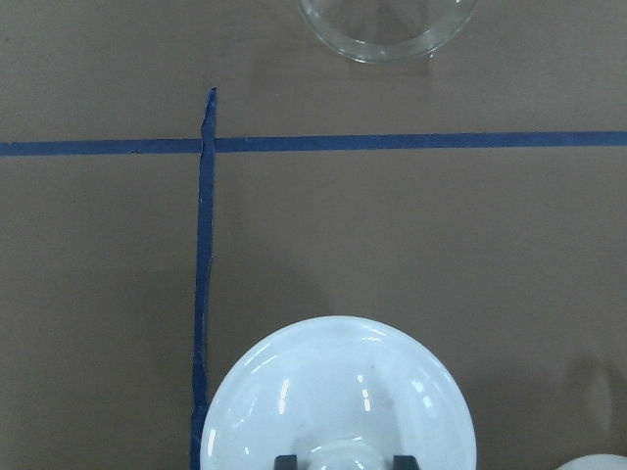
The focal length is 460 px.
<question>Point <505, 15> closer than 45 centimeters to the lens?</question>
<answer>yes</answer>
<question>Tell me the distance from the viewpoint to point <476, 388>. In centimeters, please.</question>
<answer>~25 centimeters</answer>
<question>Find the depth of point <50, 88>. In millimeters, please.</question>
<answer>~279 millimeters</answer>
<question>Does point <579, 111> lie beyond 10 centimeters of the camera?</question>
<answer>yes</answer>
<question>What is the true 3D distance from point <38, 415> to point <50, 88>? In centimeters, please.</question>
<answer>~19 centimeters</answer>
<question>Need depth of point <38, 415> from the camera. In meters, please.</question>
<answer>~0.25 meters</answer>
